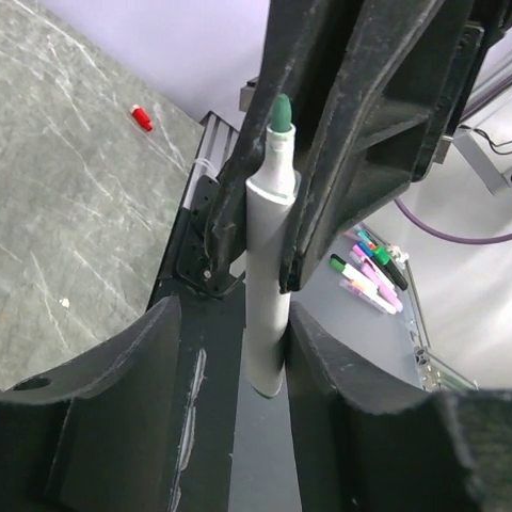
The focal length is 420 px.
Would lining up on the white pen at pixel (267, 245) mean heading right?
yes

